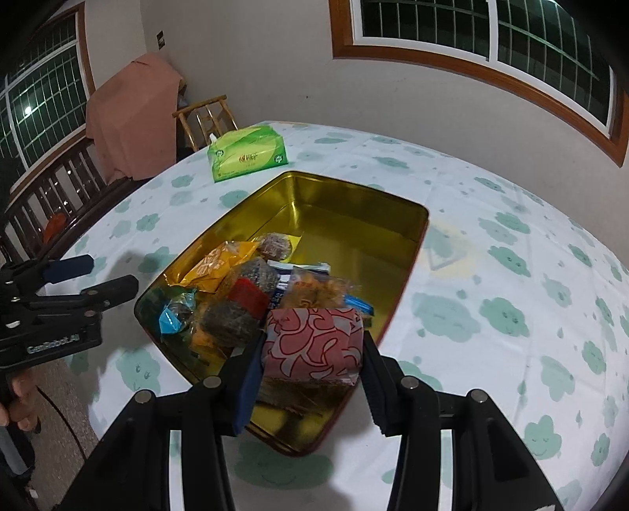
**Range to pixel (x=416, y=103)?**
Maybe 81.8 cm.

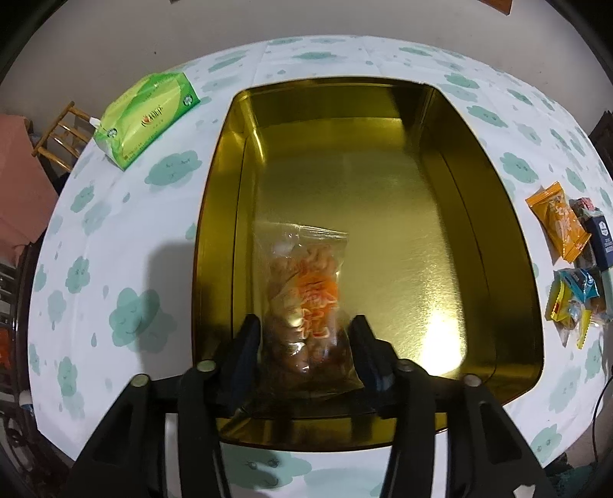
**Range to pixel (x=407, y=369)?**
Maybe 7.2 cm.

